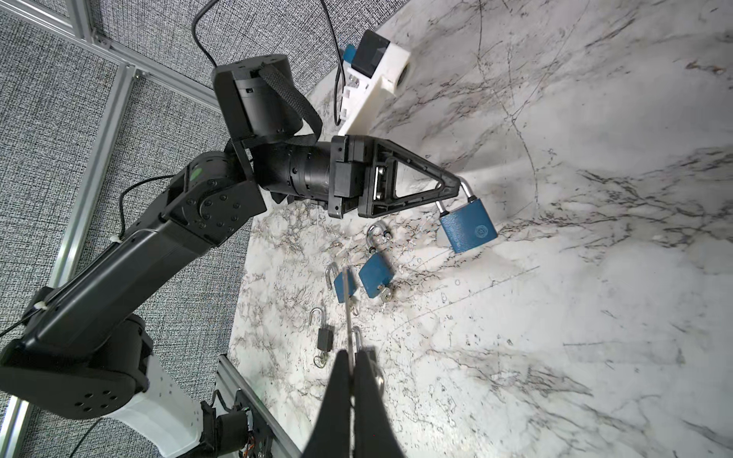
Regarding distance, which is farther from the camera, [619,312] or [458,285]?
[458,285]

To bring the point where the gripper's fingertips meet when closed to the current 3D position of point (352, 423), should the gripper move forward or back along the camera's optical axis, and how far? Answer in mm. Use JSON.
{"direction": "back", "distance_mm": 28}

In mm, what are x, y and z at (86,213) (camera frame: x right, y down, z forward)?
(-654, -15, 621)

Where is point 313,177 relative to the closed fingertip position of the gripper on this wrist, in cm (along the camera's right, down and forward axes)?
(-4.0, -8.9, 15.3)

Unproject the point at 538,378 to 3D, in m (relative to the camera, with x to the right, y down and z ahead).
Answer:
(0.145, 0.118, 0.202)

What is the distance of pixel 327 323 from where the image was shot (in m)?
0.422

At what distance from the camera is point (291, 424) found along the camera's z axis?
437mm

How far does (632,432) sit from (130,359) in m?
0.465

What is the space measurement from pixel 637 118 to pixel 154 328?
0.988 metres

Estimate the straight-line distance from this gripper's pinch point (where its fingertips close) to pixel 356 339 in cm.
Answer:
28.6

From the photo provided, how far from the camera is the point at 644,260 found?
0.173 meters

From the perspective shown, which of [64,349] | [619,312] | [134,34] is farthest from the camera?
[134,34]

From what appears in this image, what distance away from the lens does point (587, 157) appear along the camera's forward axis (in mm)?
208

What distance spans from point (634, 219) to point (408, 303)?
0.209 m

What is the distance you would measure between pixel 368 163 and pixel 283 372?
17.50 inches

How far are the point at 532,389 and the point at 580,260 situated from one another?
0.337 ft

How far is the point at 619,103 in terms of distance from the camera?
0.654 ft

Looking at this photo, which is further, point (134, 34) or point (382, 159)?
point (134, 34)

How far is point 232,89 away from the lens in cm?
21.4

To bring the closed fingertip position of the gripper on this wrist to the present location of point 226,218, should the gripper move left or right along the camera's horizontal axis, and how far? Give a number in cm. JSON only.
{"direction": "left", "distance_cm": 12.5}

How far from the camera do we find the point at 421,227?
31.9cm

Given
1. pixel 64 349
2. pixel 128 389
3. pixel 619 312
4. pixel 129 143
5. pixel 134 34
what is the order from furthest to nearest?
pixel 129 143 → pixel 134 34 → pixel 128 389 → pixel 64 349 → pixel 619 312

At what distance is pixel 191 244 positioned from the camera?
0.253 meters

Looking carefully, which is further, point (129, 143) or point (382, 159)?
point (129, 143)

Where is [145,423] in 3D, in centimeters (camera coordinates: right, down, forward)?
(-29.6, 26.9, 36.0)

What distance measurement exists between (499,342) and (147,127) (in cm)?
94.6

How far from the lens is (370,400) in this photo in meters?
0.068
